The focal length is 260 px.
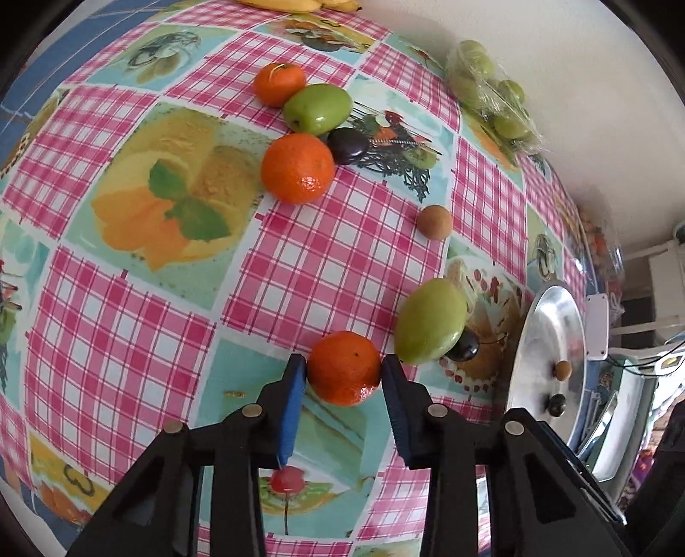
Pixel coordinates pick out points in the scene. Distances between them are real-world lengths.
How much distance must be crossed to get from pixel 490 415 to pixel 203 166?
0.952 ft

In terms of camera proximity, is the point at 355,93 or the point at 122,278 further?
the point at 355,93

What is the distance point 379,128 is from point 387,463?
25.0cm

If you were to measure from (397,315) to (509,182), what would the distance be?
240 mm

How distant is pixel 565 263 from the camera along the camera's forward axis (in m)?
0.292

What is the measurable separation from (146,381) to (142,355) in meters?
0.014

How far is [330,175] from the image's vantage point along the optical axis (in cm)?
13.2

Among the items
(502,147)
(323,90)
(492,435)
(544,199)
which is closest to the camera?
(492,435)

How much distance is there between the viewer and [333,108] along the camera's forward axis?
0.136 m

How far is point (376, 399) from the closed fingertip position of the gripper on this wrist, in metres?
0.041

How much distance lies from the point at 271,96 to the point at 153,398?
195 millimetres

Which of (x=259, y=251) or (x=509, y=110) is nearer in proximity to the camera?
(x=259, y=251)

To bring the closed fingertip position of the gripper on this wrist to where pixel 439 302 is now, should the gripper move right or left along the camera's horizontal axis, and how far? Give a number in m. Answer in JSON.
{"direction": "right", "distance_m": 0.053}

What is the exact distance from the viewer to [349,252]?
0.515 ft

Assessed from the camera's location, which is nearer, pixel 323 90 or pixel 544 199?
pixel 323 90

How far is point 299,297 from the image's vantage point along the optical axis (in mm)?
142

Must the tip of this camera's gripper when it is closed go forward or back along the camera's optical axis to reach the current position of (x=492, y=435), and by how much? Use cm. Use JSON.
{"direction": "back", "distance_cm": 6.4}

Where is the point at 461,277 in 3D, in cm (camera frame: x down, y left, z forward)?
(-1.4, -9.4, 19.1)

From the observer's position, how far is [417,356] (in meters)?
0.136

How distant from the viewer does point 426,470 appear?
15.6cm

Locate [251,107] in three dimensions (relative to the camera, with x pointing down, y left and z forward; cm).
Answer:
(-13.4, 6.4, 14.5)

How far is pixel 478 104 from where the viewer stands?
0.756 feet

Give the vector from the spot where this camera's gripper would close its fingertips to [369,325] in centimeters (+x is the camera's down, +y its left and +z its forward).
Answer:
(-1.7, -1.7, 2.4)

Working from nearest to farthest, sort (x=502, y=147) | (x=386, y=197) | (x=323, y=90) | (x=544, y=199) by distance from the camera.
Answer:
1. (x=323, y=90)
2. (x=386, y=197)
3. (x=502, y=147)
4. (x=544, y=199)

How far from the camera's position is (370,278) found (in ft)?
0.525

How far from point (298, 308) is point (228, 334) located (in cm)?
4.0

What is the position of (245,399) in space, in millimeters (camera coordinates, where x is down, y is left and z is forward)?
(54, 50, 122)
